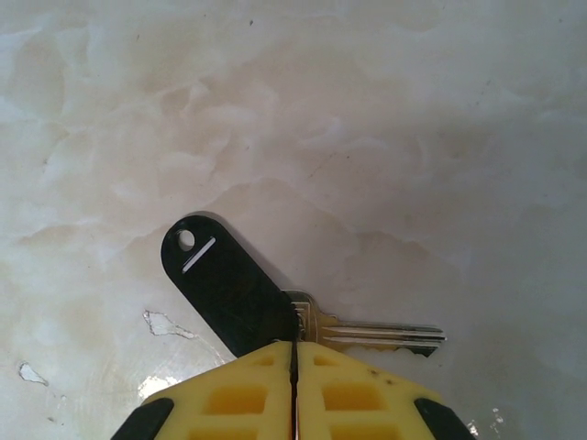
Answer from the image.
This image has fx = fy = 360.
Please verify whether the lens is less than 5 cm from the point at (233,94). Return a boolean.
False

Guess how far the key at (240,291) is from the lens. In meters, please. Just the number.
0.103

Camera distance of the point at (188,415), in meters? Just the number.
0.060

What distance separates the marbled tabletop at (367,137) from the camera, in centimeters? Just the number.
9.7

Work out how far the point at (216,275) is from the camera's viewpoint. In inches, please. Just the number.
4.1

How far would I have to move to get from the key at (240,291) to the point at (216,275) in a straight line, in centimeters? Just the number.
0.9

